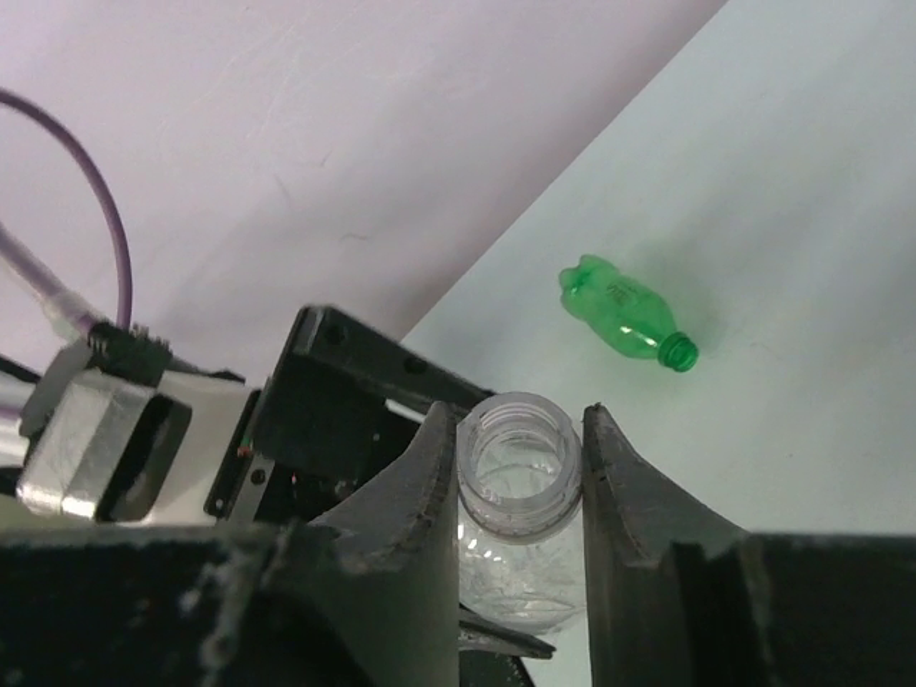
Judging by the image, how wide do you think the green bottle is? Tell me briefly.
5.7 cm
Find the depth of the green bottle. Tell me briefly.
Depth: 53.3 cm.
